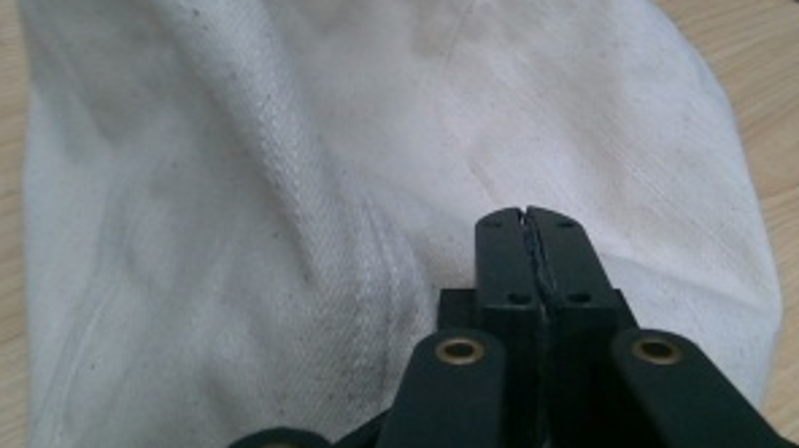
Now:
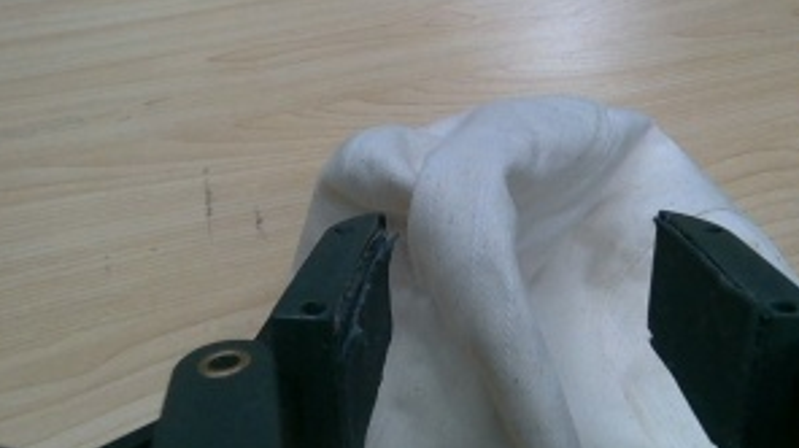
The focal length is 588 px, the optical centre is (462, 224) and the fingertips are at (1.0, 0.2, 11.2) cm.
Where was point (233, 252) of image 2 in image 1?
out of view
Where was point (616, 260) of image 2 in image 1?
[444, 13]
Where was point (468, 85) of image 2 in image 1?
out of view
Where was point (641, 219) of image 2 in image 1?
out of view
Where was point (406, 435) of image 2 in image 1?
[163, 227]
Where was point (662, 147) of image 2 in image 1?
out of view
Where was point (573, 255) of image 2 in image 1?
[392, 15]
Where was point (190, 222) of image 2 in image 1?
out of view
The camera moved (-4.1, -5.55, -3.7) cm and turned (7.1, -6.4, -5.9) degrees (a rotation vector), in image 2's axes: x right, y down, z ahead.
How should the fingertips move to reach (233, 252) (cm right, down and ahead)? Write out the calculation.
Same point in image 1: out of view, so can't triangulate
Depth ≈ 25.3 cm
Right of the camera = (x - centre x) × depth / focal length = (233 - 462) × 25.3 / 588 = -9.9 cm
Down from the camera = (y - centre y) × depth / focal length = (252 - 224) × 25.3 / 588 = 1.2 cm
Offset = (right, down, depth) - fingertips = (-9.9, 1.2, 25.3) - (1.0, 0.2, 11.2) = (-10.9, 1.0, 14.1) cm
Would closing now pinch that exact spot? no
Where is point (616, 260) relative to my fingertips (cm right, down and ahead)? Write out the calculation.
Same point in image 1: (444, 13)
Lens distortion: small
With the camera's turn undone = (444, 13) rotated by (-7.1, 6.4, 5.9) degrees = (527, 94)
Disparity in y = 94 - 260 = -166 px
Pixels from centre = 94 - 224 = -130 px
Depth = (focal length × move down - pixels from centre × move ahead) / disparity = (588 × (-5.55) - (-130) × (-3.7)) / (-166) = (-3263.4 - 481) / (-166) = -3744.4 / (-166) = 22.6 cm
Right of the camera = (x - centre x) × depth / focal length = (616 - 462) × 22.6 / 588 = 5.9 cm
Down from the camera = (y - centre y) × depth / focal length = (260 - 224) × 22.6 / 588 = 1.4 cm
Offset = (right, down, depth) - fingertips = (5.9, 1.4, 22.6) - (1.0, 0.2, 11.2) = (4.9, 1.2, 11.4) cm
Would closing now pinch that exact spot? no
